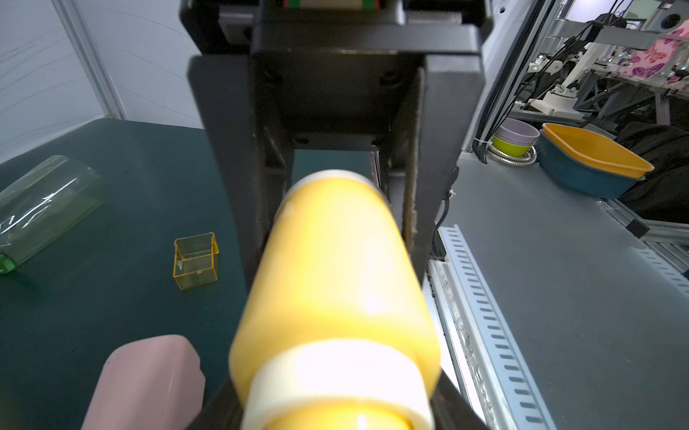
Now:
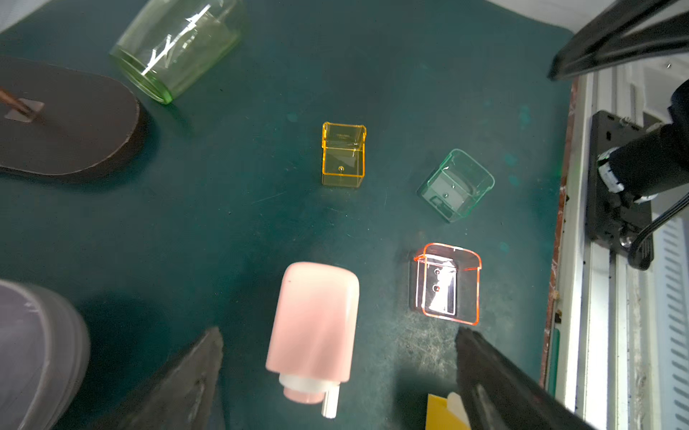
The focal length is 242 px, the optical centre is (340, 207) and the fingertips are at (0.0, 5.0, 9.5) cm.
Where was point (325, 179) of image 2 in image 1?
[180, 282]
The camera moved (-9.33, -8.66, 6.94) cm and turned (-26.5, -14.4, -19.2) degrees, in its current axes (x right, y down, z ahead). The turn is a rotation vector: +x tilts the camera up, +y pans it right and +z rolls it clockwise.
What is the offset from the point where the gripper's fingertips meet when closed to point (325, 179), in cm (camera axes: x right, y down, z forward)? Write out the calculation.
In image 1: (180, 282)
Lens distortion: small
Corrected for the turn = (180, 282) rotated by (26.5, 14.4, 19.2) degrees = (259, 126)
Shift in x = 259 - 325 = -66 px
Pixels from centre = 259 - 340 = -81 px
Depth = (focal length · move right - pixels from centre · move ahead) / shift = (242 · (-9.33) - (-81) · 6.94) / (-66) = (-2257.86 - (-562.14)) / (-66) = -1695.72 / (-66) = 25.7 cm
Right of the camera ≈ -1.6 cm
Down from the camera ≈ -2.8 cm
Offset = (right, down, depth) - fingertips = (-1.6, -2.8, 25.7) - (0.0, 5.0, 9.5) = (-1.6, -7.8, 16.2) cm
If I closed now, would that point be between the fingertips? no
